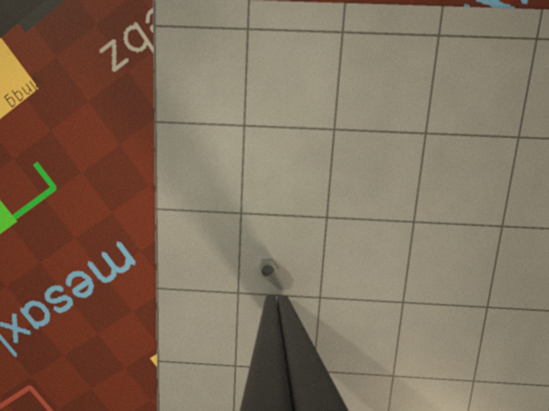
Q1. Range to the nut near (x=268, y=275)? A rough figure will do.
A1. 16 centimeters or so.

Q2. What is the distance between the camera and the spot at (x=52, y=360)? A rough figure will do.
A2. Somewhere near 17 centimeters.

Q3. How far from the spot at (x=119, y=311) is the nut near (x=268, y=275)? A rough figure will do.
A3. Estimated: 8 centimeters.

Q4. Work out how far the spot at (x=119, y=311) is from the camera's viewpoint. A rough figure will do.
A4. Estimated at 16 centimeters.

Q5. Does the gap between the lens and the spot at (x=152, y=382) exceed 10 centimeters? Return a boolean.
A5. true

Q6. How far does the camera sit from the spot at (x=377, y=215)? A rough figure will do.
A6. 16 centimeters or so.

